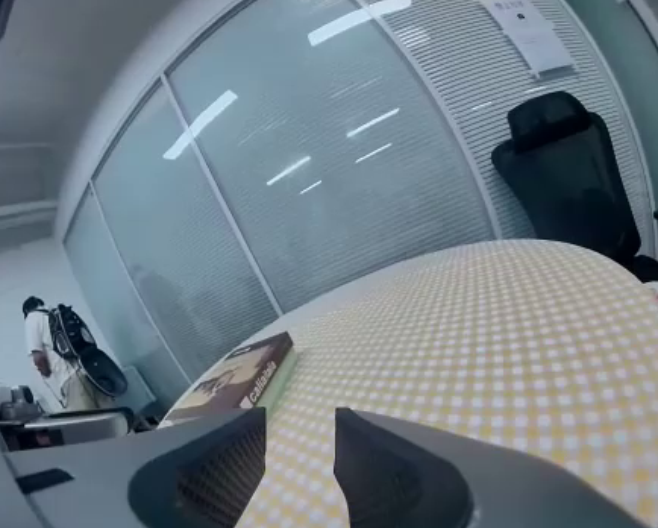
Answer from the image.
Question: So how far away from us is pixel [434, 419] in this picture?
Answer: 7.1 in

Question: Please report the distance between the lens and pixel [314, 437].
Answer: 8.5 in

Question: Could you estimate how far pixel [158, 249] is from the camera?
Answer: 48.5 in

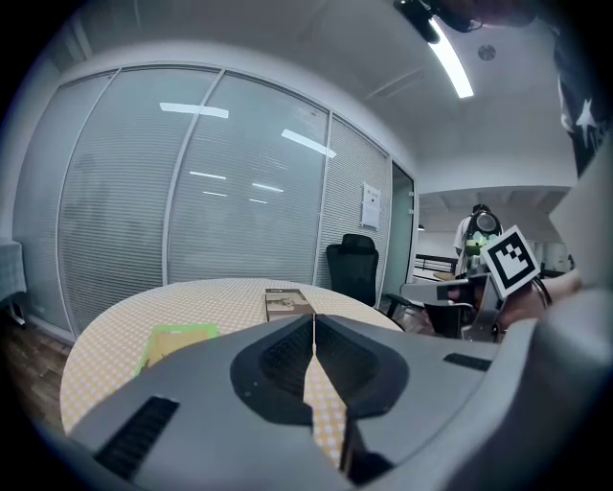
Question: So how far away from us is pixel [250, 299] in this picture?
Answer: 21.6 in

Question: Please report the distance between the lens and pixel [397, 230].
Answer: 90.3 in

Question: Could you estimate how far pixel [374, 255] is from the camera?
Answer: 48.8 in

